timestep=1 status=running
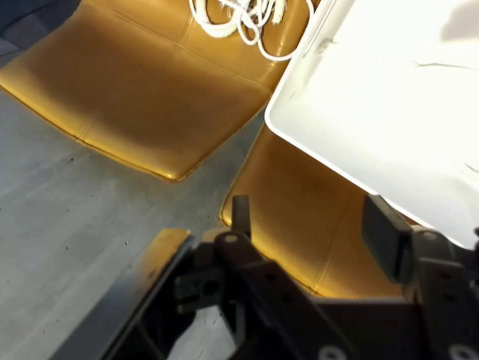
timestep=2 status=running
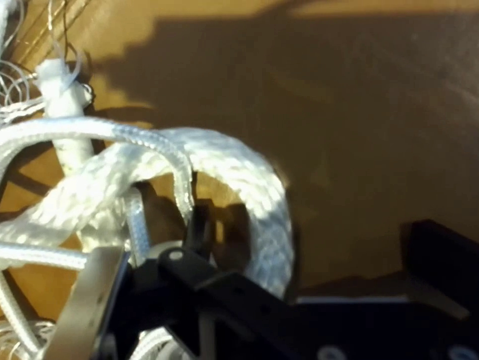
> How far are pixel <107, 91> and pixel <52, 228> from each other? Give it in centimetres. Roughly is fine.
6 cm
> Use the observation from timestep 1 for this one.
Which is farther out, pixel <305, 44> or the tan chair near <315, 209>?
the tan chair near <315, 209>
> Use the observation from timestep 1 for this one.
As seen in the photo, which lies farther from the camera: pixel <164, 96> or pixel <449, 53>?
pixel <164, 96>
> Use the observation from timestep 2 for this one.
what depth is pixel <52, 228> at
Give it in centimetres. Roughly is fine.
14 cm
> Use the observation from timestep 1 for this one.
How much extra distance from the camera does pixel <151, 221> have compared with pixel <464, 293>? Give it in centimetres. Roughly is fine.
54 cm
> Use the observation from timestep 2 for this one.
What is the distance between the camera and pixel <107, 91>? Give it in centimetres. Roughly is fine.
15 cm
